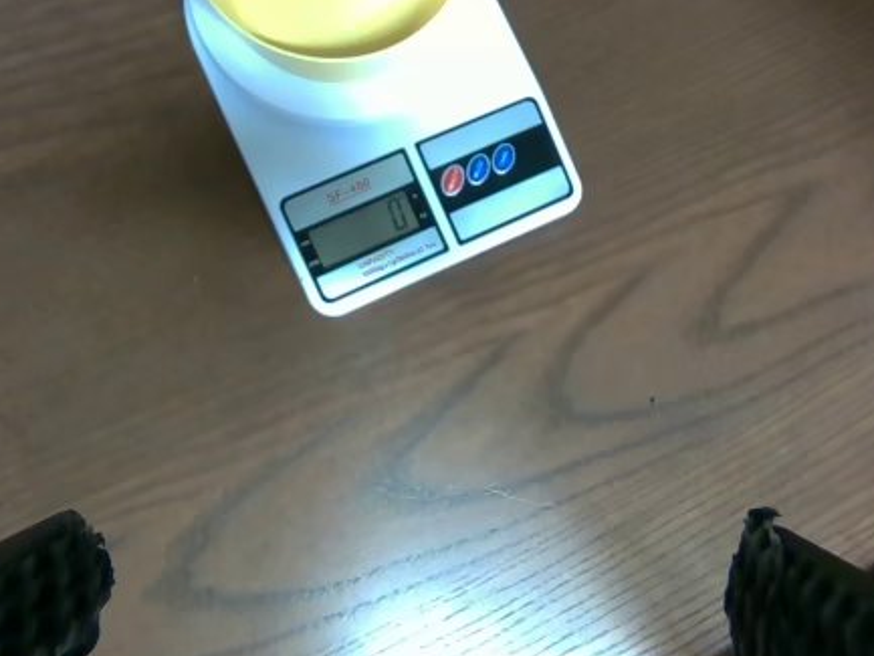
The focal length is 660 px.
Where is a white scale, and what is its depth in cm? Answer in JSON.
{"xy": [408, 160], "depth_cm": 32.6}
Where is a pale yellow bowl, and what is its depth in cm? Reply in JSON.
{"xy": [323, 17], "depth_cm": 30.8}
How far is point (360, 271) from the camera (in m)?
0.32
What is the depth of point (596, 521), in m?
0.34
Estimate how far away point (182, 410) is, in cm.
32.3
